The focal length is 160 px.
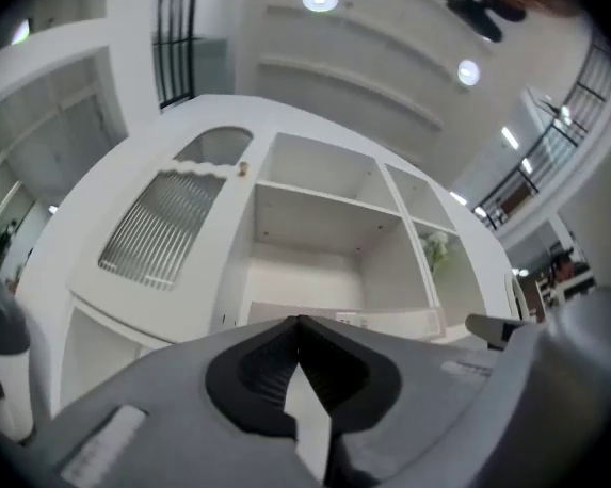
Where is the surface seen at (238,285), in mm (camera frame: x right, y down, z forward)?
(-152, 94, 344)

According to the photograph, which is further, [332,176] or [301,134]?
[332,176]

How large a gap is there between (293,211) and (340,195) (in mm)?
412

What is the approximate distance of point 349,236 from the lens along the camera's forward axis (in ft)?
1.626

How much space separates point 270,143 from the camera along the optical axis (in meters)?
0.435

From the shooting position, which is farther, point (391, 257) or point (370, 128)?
point (370, 128)

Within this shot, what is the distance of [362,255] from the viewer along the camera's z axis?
59.2 cm

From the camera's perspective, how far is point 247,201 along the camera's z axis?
30.2 cm

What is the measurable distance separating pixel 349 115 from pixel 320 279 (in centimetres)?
462.3

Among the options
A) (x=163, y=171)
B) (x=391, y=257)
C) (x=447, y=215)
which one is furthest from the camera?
(x=447, y=215)

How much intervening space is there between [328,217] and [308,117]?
1.717 meters

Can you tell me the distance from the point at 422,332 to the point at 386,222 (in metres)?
0.308

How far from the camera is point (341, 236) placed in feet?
1.631

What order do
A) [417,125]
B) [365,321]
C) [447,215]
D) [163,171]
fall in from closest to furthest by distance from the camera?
[365,321]
[163,171]
[447,215]
[417,125]

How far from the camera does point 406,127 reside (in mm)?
3421

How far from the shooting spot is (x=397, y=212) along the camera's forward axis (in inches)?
16.99

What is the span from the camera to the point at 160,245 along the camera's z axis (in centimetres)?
21.4

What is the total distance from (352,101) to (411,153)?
2.352 metres

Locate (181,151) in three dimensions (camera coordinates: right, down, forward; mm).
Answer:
(-345, -257, 342)

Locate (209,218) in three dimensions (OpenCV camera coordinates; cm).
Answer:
(-16.7, -4.3, 25.3)

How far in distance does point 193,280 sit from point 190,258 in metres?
0.037

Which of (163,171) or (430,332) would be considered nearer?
(430,332)

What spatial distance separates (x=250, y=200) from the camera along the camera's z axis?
0.324m
